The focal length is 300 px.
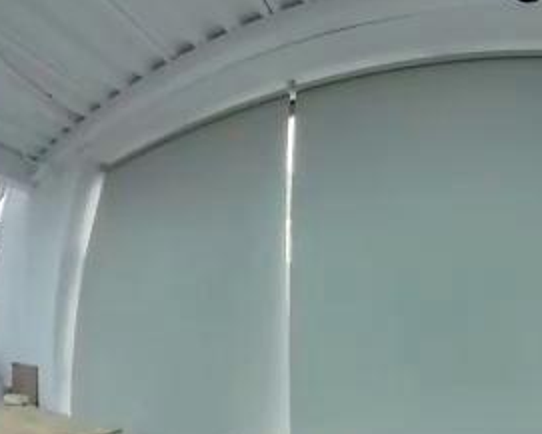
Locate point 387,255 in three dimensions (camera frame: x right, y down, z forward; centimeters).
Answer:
(45.6, 13.9, 114.6)

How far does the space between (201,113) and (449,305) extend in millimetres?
1819

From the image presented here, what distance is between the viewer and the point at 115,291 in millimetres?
1962

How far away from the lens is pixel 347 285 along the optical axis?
3.868ft

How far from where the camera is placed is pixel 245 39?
173.5 centimetres

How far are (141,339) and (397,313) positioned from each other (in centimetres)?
145.9

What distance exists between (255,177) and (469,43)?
4.230 ft

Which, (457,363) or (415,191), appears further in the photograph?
(415,191)

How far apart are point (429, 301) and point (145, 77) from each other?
225.4cm

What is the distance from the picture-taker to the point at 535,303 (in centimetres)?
78.7

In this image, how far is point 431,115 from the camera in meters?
1.31

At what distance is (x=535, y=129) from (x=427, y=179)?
0.56m

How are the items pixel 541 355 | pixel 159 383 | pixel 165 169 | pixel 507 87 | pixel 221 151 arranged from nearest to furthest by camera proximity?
pixel 541 355
pixel 507 87
pixel 159 383
pixel 221 151
pixel 165 169

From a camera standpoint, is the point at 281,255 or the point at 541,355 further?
the point at 281,255

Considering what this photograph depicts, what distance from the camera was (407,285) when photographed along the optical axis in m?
1.06

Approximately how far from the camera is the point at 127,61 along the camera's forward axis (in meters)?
2.02

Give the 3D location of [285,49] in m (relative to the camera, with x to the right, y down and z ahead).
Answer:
(0.038, -0.915, 1.666)

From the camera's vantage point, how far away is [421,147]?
1.26 meters

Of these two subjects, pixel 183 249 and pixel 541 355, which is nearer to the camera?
pixel 541 355

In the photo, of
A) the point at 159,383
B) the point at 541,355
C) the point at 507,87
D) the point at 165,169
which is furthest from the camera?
the point at 165,169

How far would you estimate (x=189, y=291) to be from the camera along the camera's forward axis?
1.62m

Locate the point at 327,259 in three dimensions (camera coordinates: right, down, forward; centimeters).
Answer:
(23.2, 17.3, 126.9)

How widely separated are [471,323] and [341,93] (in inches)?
51.85
